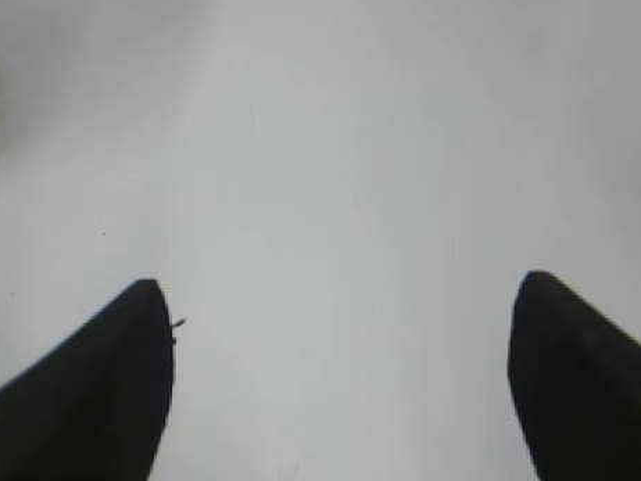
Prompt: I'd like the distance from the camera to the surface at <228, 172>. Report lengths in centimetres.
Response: 41.1 centimetres

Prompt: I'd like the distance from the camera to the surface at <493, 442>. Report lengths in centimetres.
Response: 32.6 centimetres

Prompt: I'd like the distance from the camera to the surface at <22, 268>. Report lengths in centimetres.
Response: 38.1 centimetres

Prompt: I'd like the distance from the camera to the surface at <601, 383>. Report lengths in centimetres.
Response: 8.7 centimetres

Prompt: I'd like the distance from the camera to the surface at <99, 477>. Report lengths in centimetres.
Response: 9.2 centimetres

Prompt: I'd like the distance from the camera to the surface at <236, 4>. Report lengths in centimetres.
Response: 48.9 centimetres

